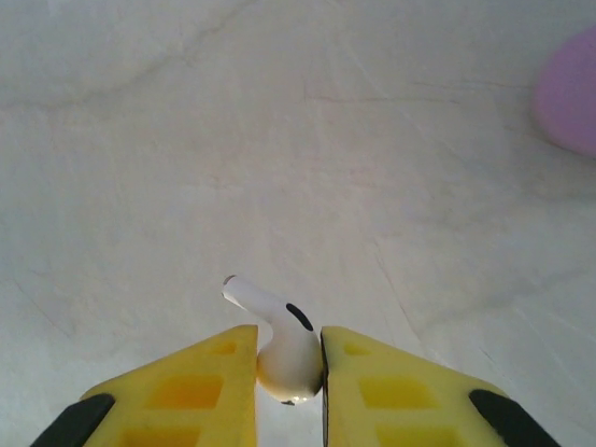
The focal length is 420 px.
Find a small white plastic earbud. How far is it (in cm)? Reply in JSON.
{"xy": [289, 361], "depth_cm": 8.6}
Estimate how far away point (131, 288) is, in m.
0.24
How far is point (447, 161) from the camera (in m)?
0.17
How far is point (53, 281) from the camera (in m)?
0.26
